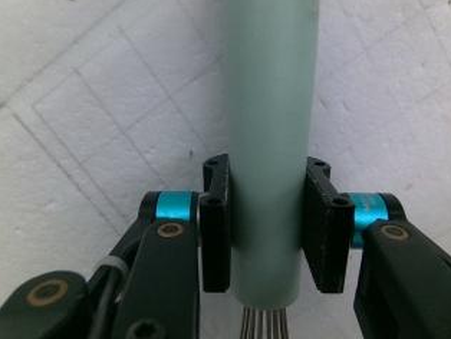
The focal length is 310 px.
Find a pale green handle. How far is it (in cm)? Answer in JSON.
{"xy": [273, 19], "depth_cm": 6.4}
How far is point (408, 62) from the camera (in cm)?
9.6
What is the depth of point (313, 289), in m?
0.12
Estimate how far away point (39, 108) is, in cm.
10.1
